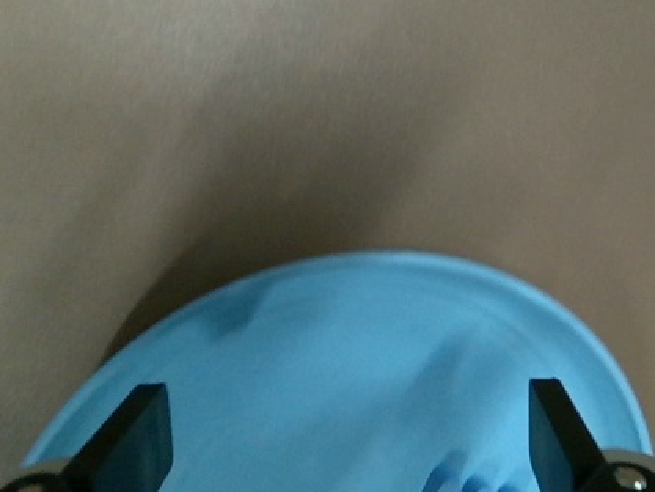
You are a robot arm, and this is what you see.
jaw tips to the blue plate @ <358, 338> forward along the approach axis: 2.4 cm.
